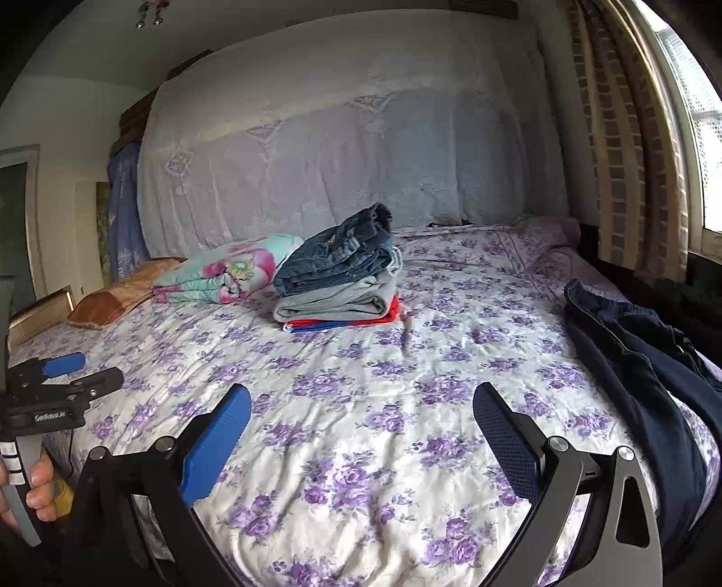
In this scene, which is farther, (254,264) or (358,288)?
(254,264)

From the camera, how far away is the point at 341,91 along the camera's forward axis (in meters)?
0.837

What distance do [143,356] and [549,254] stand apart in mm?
1111

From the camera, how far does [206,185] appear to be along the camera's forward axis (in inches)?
39.57

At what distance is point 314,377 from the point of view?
37.3cm

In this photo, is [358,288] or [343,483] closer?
[343,483]

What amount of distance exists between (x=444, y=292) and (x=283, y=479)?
554 millimetres

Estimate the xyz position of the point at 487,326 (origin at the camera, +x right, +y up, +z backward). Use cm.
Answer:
(22.6, -3.7, -46.9)

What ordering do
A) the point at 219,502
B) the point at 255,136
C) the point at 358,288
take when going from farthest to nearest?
the point at 255,136 → the point at 358,288 → the point at 219,502

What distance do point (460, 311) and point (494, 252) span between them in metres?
0.372

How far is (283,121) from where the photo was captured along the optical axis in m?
0.901

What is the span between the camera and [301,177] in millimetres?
981

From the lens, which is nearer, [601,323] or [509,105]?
[601,323]

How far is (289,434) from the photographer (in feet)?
0.866

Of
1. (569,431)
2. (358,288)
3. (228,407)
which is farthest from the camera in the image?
(358,288)

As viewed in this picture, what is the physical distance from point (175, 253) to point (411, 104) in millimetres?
1259

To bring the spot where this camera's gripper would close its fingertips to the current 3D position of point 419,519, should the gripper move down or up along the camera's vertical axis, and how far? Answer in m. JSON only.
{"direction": "down", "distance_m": 0.128}

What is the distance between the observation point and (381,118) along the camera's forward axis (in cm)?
84.6

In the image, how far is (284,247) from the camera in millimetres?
946

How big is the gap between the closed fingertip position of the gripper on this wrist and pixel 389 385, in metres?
0.224

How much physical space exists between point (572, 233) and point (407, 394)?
2.685 feet

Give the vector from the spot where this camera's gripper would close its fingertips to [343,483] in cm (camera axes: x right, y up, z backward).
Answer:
(-1.9, -11.7, -7.5)

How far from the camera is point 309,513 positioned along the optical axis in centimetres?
17.5

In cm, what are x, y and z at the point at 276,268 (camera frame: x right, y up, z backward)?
(-28.0, 12.2, -86.3)

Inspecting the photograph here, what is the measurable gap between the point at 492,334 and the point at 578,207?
0.774m

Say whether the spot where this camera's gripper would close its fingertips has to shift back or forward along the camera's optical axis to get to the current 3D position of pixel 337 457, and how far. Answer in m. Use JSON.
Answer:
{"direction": "forward", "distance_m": 0.104}

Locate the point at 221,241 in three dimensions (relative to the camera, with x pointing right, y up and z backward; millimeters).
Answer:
(-645, 294, -1121)
